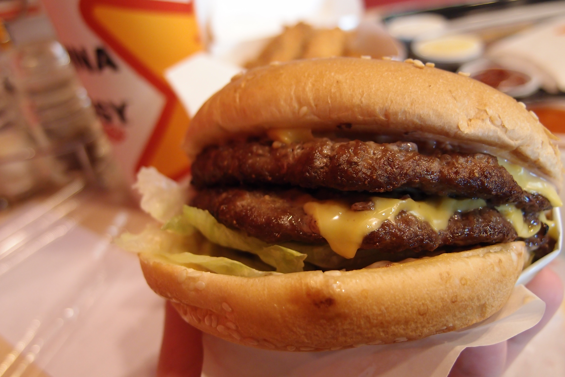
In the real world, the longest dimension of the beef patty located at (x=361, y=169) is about 0.095 m.
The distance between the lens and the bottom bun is 0.100 m.
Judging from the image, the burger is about 0.120 m long.
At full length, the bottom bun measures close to 0.089 m.
